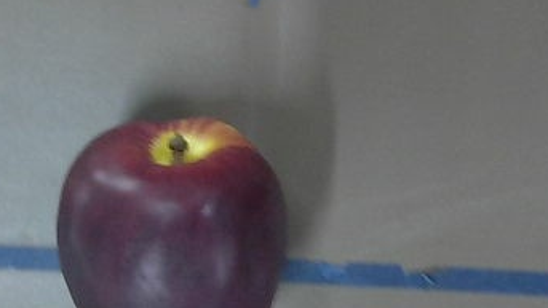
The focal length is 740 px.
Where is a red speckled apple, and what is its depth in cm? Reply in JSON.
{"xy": [171, 224], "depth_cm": 21.8}
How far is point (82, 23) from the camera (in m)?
0.25
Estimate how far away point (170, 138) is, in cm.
23.9
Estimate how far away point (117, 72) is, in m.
0.25
